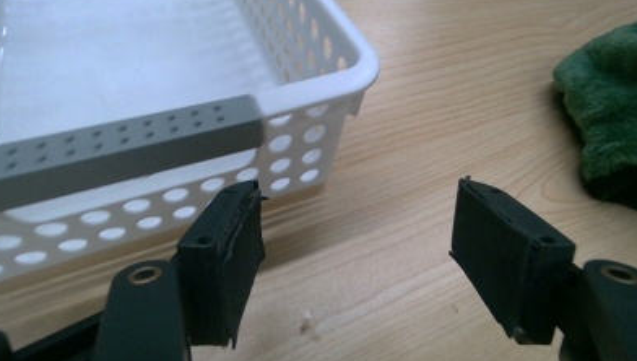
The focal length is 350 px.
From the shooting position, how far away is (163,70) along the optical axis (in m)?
0.221

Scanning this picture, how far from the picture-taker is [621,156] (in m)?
0.171

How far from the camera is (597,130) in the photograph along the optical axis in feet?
0.615

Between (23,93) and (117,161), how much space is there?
0.537 ft

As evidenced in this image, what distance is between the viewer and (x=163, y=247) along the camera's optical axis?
6.10 inches

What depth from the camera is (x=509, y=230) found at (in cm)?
7.4

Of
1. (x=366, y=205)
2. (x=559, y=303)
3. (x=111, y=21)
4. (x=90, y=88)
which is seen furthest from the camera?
(x=111, y=21)

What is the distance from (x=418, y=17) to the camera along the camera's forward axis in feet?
0.931

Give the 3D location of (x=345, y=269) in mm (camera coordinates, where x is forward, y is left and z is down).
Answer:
(155, -12, 39)

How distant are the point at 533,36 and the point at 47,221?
0.333m

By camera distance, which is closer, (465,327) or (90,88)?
(465,327)

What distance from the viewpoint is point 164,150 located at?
0.317 ft

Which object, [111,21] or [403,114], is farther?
[111,21]

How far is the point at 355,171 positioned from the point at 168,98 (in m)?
0.118

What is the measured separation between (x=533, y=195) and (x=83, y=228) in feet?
0.685

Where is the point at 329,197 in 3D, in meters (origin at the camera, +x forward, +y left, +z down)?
(0.176, -0.005, 0.009)

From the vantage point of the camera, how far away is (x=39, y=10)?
0.808ft
